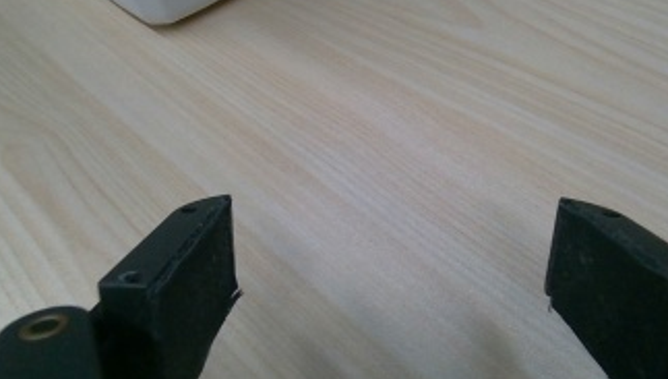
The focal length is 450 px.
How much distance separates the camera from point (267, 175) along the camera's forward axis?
0.150 meters

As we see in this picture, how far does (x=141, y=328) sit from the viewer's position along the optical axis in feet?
0.211

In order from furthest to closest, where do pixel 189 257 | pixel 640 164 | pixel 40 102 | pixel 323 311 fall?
pixel 40 102 > pixel 640 164 > pixel 323 311 > pixel 189 257

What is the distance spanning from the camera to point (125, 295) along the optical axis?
0.208ft

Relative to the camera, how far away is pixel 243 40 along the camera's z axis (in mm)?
189

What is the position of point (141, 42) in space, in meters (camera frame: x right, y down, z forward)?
(-0.081, -0.062, 0.191)

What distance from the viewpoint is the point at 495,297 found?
0.124 metres

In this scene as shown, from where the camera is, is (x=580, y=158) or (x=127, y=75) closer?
(x=580, y=158)

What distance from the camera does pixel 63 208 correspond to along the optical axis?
0.482 feet

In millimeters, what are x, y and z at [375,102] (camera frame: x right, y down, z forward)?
(16, -32, 167)

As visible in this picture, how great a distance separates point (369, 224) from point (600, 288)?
70 millimetres

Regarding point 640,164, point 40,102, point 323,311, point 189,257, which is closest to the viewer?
point 189,257

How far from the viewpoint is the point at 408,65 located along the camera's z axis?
0.177m

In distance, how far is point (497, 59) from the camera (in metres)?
0.177

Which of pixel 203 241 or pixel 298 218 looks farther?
pixel 298 218

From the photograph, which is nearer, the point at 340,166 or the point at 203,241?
the point at 203,241

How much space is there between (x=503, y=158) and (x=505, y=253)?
36 millimetres

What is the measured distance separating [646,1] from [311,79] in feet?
0.503

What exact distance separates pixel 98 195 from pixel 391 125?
0.102m

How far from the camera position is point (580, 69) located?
17.1 centimetres

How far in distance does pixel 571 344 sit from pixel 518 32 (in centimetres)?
12.8

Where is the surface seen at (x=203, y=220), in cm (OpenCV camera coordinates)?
(-2.4, 0.6, 8.4)

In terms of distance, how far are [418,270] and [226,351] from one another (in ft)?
0.188
